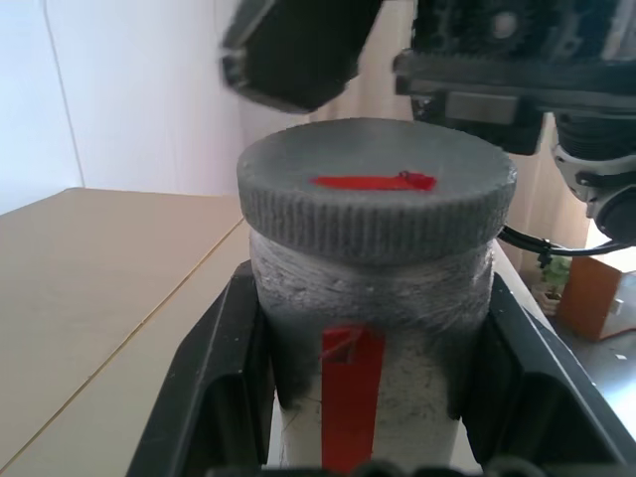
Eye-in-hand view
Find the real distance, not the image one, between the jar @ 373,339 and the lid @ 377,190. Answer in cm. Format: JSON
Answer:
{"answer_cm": 2.3}
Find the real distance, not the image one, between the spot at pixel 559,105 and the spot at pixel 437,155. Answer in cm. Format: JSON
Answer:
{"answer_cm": 5.7}
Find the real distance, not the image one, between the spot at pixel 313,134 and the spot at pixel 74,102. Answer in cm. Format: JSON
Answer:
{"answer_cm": 94.3}
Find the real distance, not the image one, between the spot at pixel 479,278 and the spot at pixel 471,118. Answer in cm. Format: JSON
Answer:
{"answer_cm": 7.4}
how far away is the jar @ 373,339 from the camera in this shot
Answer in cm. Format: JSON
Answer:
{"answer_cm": 6.0}
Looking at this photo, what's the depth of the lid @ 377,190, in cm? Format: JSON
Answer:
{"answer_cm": 5.5}
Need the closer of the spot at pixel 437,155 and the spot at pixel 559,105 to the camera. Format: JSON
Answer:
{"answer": "spot at pixel 437,155"}
